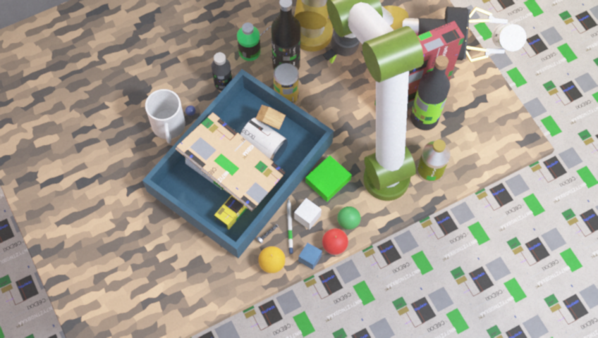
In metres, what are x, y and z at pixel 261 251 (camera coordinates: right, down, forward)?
(-0.091, 0.202, 2.192)

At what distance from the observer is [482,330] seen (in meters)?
2.993

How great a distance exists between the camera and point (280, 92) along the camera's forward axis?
2335 mm

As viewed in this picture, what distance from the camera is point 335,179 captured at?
2.279 metres

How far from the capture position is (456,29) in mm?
2166

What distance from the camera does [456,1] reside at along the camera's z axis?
11.515 ft

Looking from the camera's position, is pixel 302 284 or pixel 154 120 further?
pixel 302 284

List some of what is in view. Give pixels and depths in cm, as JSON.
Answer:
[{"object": "pen", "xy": [290, 227], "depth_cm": 225.2}]

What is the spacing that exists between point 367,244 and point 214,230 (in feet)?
1.273

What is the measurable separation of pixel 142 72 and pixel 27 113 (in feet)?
1.069

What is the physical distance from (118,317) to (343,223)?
59.5cm

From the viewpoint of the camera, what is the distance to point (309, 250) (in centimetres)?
219.4

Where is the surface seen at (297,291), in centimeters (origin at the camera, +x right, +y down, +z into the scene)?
(-0.6, 41.7, 304.2)

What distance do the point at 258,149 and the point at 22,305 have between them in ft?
3.987

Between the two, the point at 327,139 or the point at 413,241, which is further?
the point at 413,241

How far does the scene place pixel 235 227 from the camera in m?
2.258

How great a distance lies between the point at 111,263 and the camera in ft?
7.285

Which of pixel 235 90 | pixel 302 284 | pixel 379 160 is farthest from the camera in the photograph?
pixel 302 284
